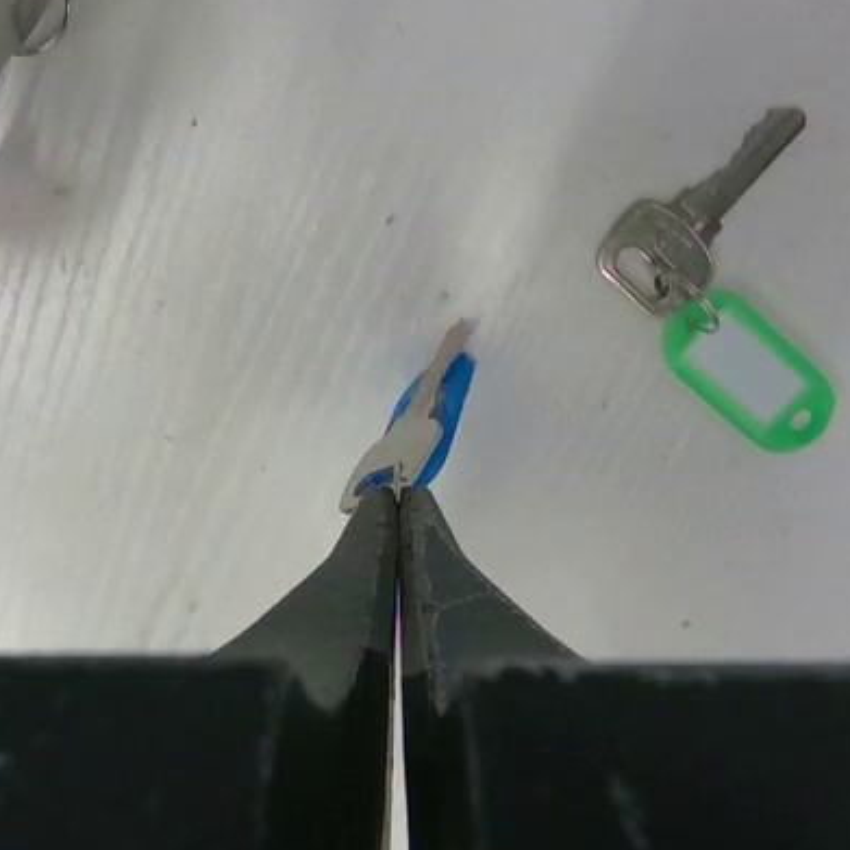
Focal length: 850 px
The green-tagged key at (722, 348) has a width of 0.9 in.
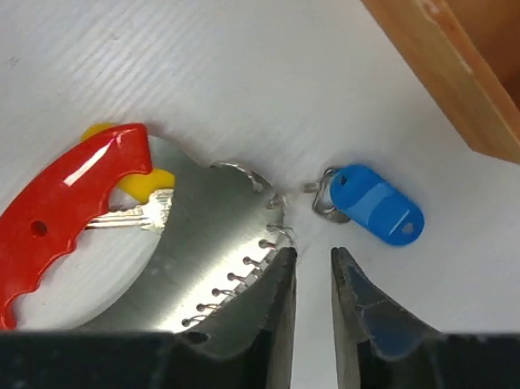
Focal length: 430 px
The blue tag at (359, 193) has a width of 0.8 in.
